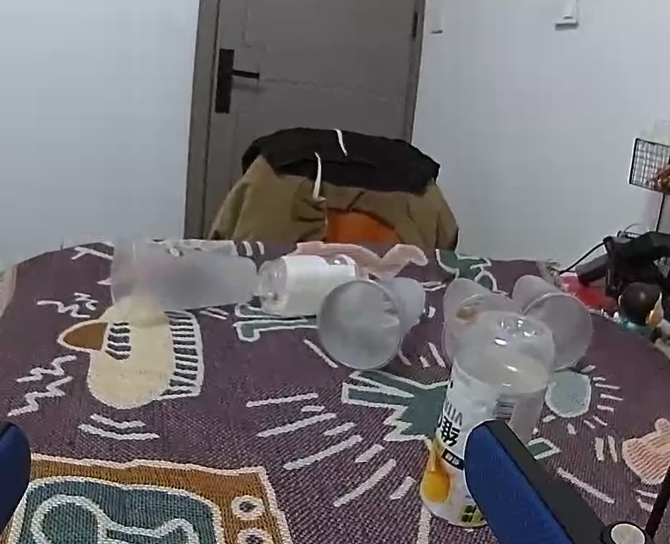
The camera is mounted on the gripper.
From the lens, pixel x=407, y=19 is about 76.9 inches away.
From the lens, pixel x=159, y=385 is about 16.2 inches away.
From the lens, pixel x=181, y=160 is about 72.4 inches away.
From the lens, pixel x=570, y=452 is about 15.6 inches away.
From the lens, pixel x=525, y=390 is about 11.0 inches away.
